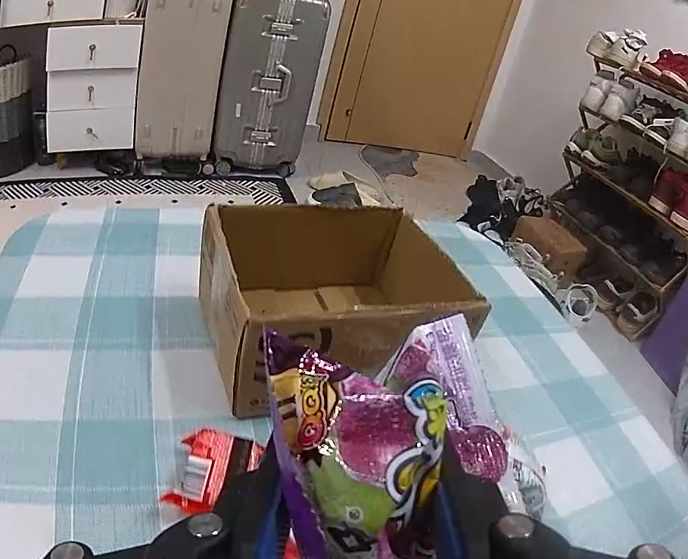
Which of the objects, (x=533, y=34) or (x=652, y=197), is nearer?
(x=652, y=197)

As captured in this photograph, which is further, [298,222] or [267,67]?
[267,67]

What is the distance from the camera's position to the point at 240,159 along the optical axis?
7.077ft

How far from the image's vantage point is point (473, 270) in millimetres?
790

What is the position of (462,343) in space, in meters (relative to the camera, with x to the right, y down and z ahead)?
(0.036, 0.019, 0.139)

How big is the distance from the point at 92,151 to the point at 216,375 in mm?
2024

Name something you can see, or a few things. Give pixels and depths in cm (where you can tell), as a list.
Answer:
- red-and-black packet (213, 470)
- checked tablecloth (73, 371): 41.5 cm
- open cardboard box (330, 296): 62.2 cm
- white packet (527, 477)
- purple candy bag (375, 485): 9.1 cm

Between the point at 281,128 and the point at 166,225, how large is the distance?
1573mm

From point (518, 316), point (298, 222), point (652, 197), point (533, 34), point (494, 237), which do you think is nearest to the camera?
point (298, 222)

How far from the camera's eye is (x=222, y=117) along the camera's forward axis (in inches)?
79.72

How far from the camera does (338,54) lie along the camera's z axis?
2497 mm

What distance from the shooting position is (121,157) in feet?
6.561

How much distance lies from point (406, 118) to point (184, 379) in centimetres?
273.3

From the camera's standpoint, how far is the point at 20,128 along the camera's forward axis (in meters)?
1.705

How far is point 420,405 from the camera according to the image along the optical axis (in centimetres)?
10.1

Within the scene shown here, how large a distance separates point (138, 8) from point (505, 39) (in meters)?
2.249

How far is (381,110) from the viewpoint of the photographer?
2.785 m

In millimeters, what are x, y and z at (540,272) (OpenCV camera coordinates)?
(788, -37, 1767)
